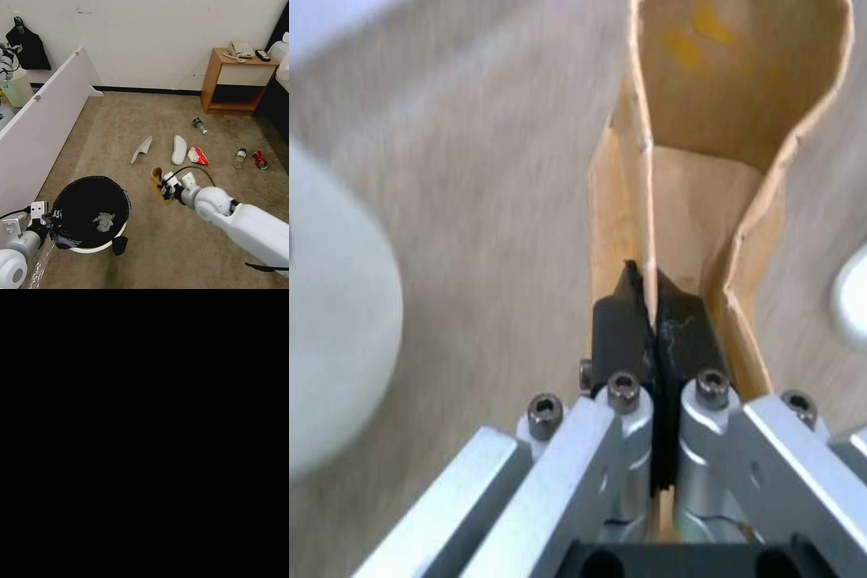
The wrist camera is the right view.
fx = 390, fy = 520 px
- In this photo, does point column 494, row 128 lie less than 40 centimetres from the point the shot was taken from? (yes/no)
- No
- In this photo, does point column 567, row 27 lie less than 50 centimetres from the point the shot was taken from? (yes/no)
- No
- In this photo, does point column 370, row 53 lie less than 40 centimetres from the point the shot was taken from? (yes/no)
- No
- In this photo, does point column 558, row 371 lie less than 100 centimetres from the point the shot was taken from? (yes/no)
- Yes
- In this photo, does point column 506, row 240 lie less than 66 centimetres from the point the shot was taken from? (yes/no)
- Yes
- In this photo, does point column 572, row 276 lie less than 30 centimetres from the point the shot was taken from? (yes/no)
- No
